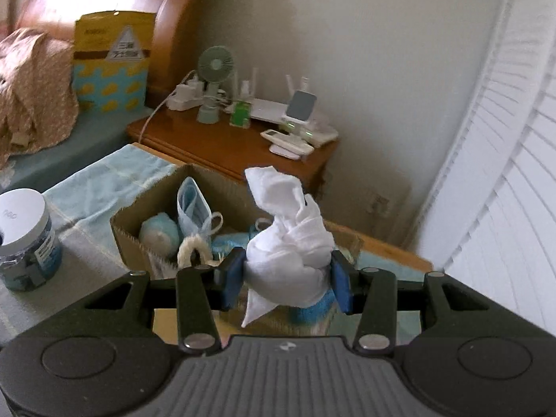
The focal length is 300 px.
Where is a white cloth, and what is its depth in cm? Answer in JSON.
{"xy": [288, 261], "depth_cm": 11.8}
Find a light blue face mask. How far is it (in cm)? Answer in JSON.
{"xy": [195, 215], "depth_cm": 31.4}
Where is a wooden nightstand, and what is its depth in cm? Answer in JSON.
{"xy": [219, 146], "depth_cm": 68.1}
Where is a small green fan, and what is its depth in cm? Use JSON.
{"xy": [214, 62], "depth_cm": 71.9}
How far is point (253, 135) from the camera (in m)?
0.77
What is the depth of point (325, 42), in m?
0.81
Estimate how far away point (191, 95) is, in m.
0.81
